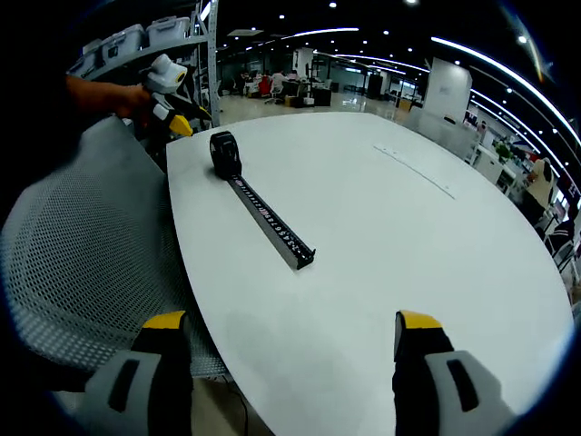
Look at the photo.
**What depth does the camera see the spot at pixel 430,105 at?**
134.8 in, roughly.

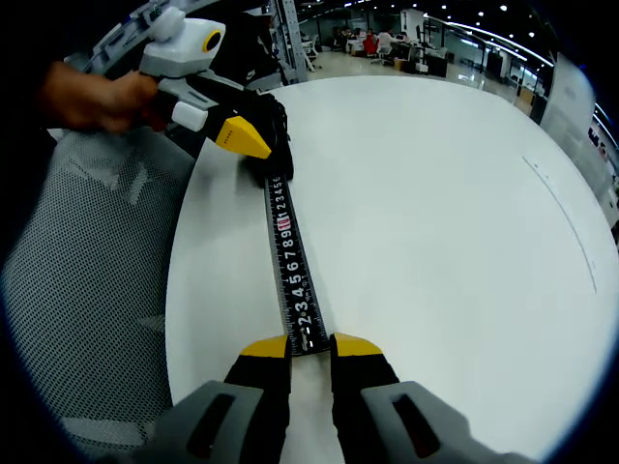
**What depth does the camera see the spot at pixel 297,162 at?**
9.0 in, roughly.

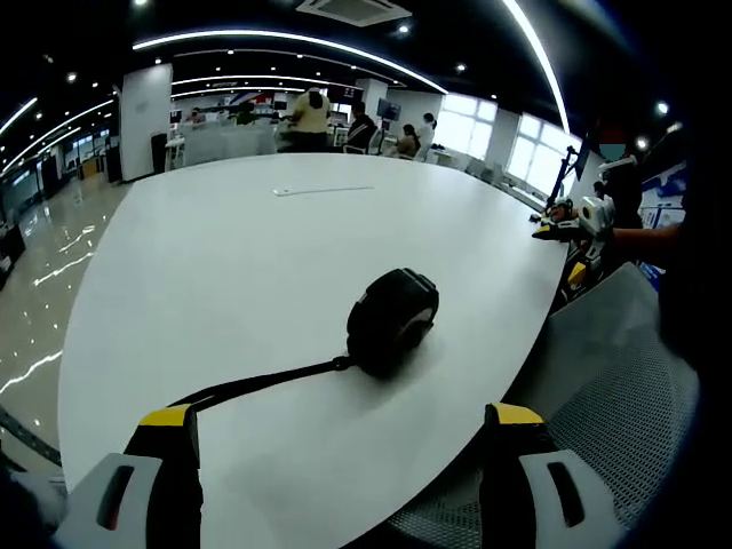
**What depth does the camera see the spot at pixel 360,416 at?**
7.2 in, roughly.

